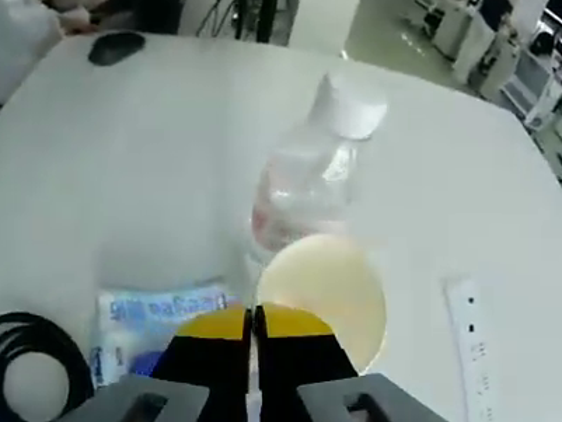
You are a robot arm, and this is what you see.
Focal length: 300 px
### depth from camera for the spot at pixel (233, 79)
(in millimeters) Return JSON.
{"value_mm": 397}

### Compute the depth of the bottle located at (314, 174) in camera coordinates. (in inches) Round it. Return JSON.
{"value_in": 6}

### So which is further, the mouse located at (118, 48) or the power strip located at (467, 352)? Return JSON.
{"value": "mouse"}

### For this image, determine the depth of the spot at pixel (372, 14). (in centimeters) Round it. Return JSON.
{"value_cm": 339}

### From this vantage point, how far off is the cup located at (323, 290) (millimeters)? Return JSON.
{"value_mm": 137}

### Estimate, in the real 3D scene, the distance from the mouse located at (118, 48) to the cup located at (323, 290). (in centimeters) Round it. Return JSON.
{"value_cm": 45}

